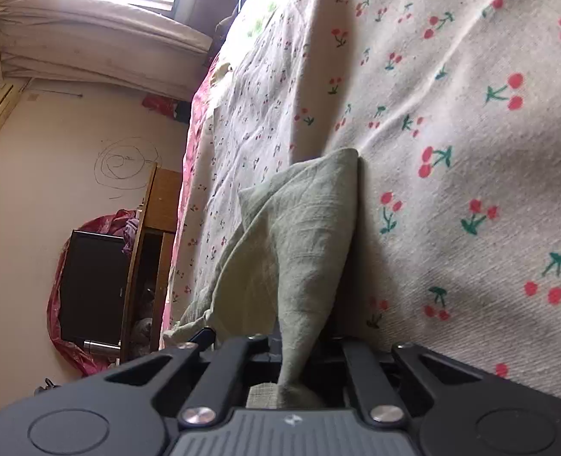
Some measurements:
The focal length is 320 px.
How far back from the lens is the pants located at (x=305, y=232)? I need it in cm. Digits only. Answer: 12.1
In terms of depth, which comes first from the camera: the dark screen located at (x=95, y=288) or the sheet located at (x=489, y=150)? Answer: sheet
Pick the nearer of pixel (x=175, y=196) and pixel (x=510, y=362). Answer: pixel (x=510, y=362)
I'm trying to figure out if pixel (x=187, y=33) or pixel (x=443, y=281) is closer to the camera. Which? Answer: pixel (x=443, y=281)
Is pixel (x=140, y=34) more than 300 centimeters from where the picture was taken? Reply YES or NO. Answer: NO
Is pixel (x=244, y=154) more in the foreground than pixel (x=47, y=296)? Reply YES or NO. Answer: YES
